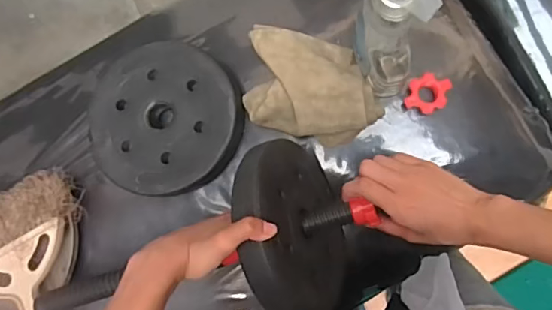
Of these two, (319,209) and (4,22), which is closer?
(319,209)

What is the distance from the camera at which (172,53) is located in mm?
567

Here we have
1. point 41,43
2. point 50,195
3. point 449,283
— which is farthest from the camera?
point 41,43

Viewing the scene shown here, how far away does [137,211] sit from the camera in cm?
59.0

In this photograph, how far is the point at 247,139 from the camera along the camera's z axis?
1.877 ft

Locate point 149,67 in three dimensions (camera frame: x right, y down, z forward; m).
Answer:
(-0.140, -0.101, 0.577)

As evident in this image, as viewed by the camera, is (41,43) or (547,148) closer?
(547,148)

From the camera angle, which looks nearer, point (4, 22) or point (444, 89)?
point (444, 89)

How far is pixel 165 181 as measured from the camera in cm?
55.5

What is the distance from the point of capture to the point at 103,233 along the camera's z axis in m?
0.60

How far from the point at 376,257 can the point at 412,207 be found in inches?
10.58

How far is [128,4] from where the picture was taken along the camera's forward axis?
1.32m

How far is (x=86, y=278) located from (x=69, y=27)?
3.065 ft

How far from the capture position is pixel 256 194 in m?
0.41

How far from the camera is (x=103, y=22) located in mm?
1325

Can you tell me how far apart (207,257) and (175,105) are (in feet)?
0.70

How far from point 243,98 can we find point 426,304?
29.5 cm

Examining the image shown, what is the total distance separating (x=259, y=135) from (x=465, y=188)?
9.81 inches

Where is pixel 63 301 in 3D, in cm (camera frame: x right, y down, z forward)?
(-22.1, 15.5, 57.3)

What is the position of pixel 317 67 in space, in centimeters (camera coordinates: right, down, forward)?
(4.7, -9.5, 51.7)

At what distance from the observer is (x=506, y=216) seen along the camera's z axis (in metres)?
0.39

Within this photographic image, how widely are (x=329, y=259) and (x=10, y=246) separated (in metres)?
0.35

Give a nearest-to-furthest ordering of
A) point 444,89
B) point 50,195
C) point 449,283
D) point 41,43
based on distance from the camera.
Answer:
point 449,283 < point 444,89 < point 50,195 < point 41,43
